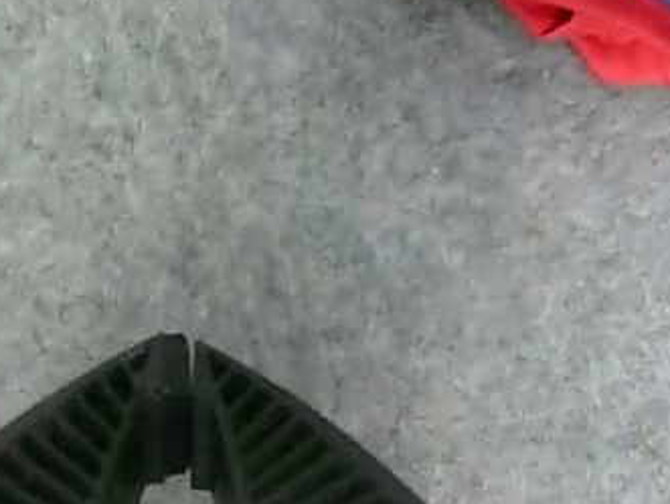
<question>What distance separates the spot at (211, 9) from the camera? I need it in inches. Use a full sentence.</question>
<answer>From the viewpoint of this photo, the spot at (211, 9) is 8.4 in away.</answer>
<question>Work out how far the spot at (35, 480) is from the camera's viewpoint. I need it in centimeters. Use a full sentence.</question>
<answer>The spot at (35, 480) appears at a camera distance of 9.9 cm.</answer>
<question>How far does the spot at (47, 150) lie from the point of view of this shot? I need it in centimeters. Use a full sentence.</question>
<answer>The spot at (47, 150) is at a depth of 21.2 cm.</answer>
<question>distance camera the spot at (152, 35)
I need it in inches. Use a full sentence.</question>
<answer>Relative to the camera, the spot at (152, 35) sits at a depth of 8.4 in.</answer>
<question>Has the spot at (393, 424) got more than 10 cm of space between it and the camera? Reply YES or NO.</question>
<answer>YES</answer>
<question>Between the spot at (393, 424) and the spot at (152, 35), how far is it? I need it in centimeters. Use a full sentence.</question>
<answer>The straight-line distance between the spot at (152, 35) and the spot at (393, 424) is 10.9 cm.</answer>
